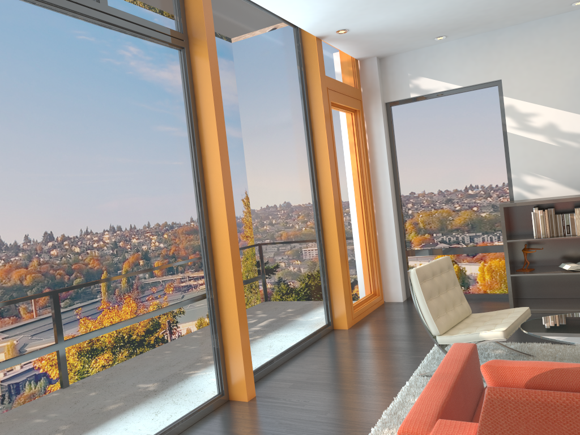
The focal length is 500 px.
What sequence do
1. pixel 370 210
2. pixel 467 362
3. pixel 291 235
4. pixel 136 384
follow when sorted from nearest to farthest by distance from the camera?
pixel 467 362, pixel 136 384, pixel 291 235, pixel 370 210

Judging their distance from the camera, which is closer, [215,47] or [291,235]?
[215,47]

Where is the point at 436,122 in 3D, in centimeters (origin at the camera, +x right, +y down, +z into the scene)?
(184, -113, 628)

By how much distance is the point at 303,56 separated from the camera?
5418mm

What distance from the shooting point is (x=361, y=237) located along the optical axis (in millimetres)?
6284

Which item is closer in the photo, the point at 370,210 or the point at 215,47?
the point at 215,47

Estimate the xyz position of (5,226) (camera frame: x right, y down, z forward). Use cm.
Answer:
(-136, 6, 241)

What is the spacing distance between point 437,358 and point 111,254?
104 inches

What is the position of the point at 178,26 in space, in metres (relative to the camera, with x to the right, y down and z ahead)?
(-0.82, -1.36, 3.67)

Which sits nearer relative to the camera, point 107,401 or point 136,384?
point 107,401

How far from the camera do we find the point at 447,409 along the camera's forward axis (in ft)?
5.97

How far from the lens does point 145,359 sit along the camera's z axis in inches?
122

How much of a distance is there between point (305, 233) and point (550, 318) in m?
2.45

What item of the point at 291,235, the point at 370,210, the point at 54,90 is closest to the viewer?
the point at 54,90

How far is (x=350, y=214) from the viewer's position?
6.02 m

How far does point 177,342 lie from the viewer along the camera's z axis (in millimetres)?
3370

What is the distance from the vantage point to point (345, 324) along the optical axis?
540 cm

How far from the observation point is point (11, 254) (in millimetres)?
2421

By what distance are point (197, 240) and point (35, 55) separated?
1.59m

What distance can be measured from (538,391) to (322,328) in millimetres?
3938

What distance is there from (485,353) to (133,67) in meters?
3.40

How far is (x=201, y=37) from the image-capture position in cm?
365

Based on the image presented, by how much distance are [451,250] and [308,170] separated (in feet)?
7.36
